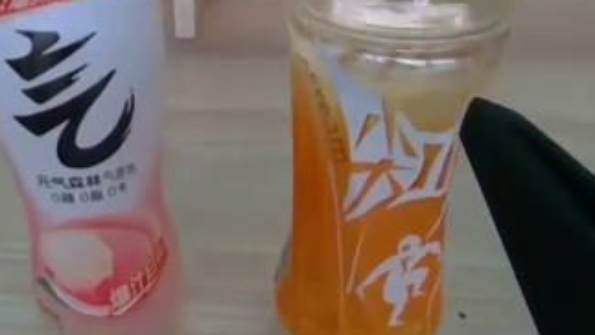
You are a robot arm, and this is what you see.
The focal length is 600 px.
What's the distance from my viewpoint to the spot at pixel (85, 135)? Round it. around 18 cm
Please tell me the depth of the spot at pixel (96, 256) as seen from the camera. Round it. around 22 cm
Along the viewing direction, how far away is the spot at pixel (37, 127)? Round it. around 18 cm
